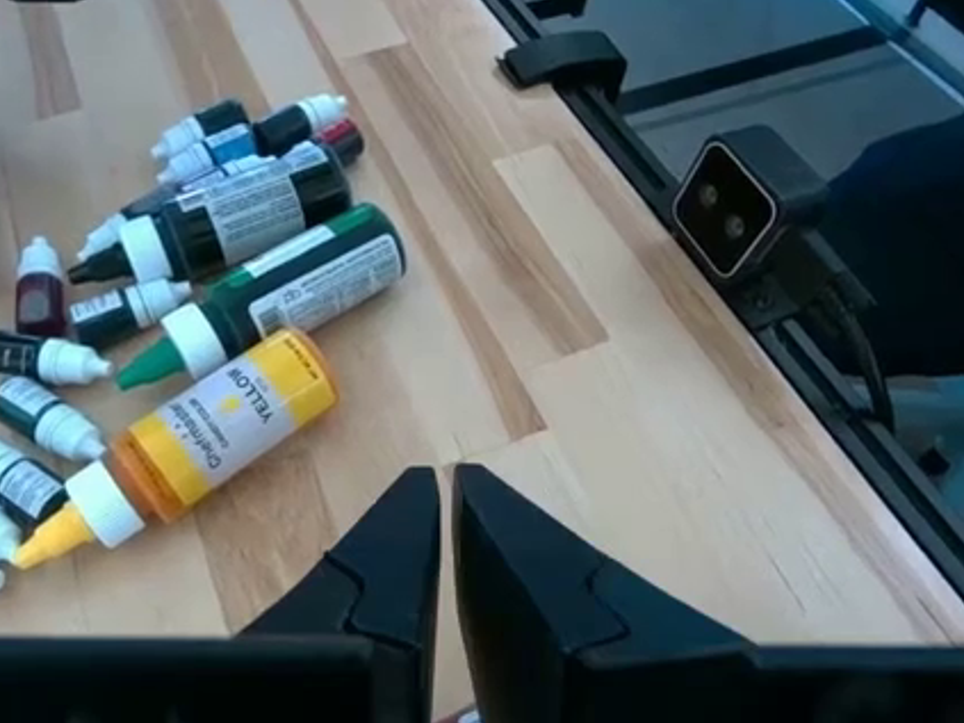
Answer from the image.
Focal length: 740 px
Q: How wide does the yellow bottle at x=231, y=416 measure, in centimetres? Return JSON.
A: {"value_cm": 3.3}
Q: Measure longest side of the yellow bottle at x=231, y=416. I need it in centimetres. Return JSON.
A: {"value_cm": 11.9}
